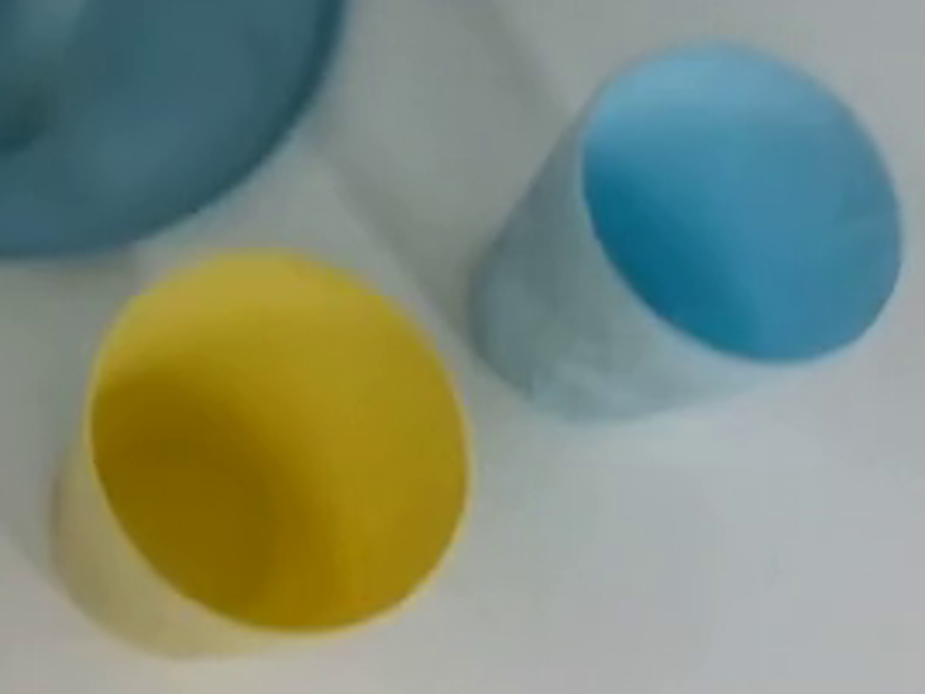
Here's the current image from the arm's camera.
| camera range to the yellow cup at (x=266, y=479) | 18.2 inches |
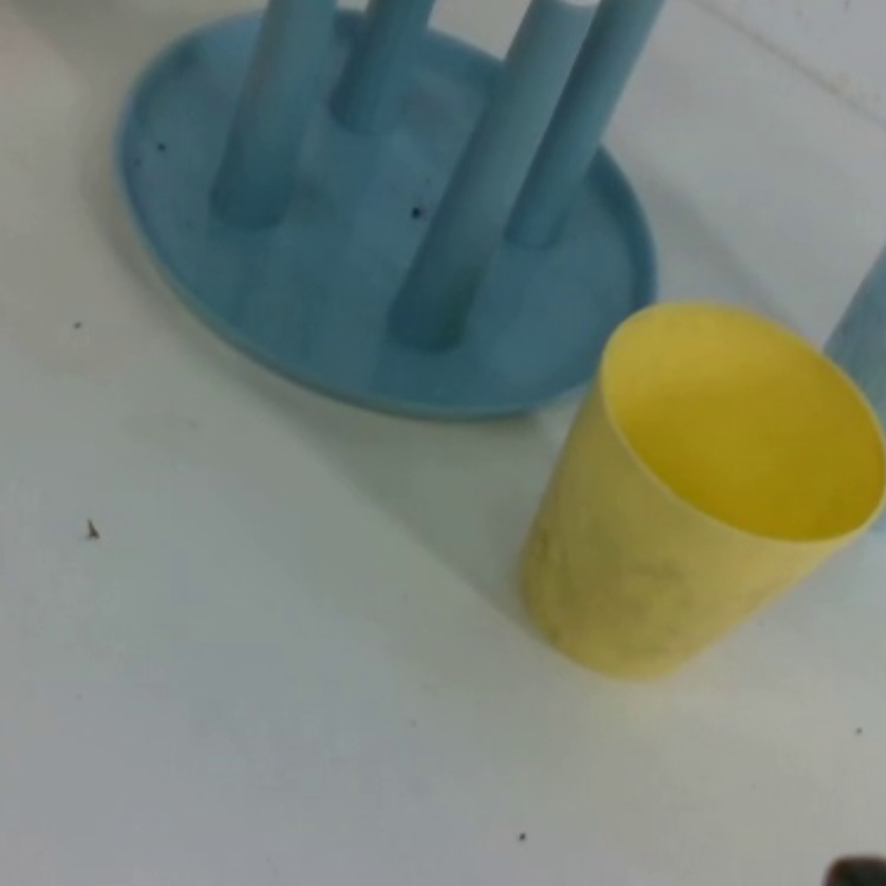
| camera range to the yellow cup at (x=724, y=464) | 15.8 inches |
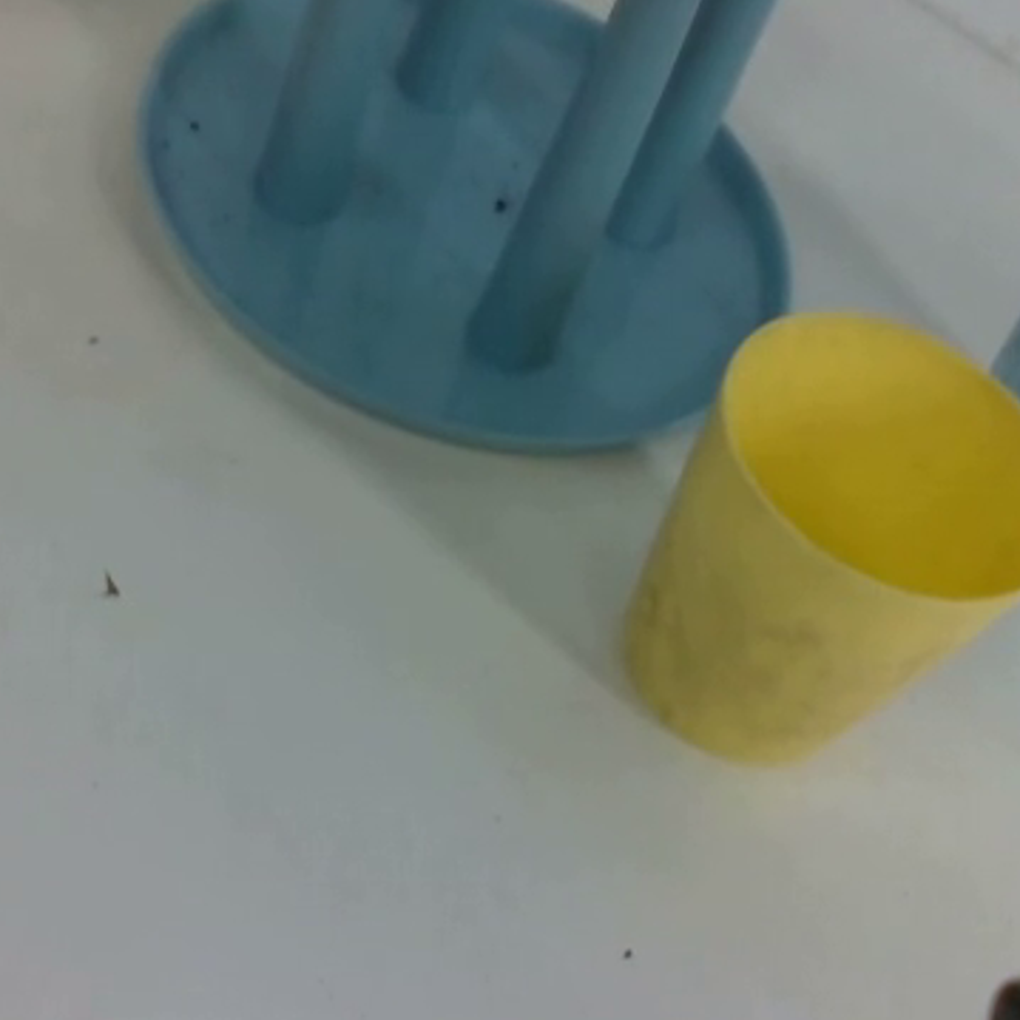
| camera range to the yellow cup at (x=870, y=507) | 15.8 inches |
